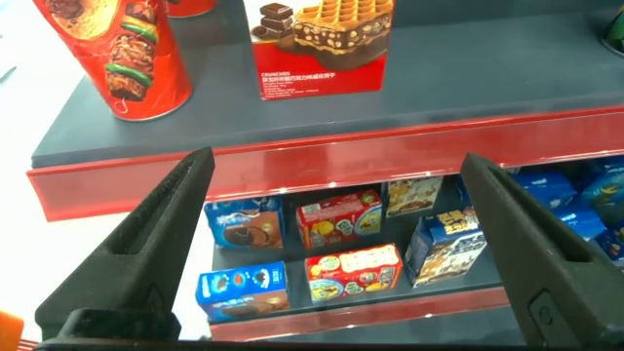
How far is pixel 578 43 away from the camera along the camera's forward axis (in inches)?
11.59

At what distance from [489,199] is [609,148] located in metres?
0.226

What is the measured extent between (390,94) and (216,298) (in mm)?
386

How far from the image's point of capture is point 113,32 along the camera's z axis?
0.662 ft

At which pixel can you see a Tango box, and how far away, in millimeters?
(322, 44), 222 millimeters

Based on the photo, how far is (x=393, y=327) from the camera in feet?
1.857

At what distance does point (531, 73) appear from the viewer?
0.264 meters

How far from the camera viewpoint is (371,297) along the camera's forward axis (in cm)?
53.4

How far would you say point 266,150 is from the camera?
8.93 inches

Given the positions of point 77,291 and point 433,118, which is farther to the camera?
point 433,118

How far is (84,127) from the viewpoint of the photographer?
0.800 ft

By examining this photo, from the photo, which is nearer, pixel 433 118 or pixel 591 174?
pixel 433 118

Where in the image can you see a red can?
(127, 54)

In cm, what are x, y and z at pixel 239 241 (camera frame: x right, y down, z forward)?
(-13.6, 11.6, 59.5)

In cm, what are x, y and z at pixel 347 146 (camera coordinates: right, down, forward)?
(2.6, -2.4, 23.1)

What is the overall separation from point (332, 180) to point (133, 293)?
0.596 feet

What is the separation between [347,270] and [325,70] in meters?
0.338

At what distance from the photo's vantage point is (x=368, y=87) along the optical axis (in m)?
0.252

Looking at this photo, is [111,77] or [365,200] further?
[365,200]
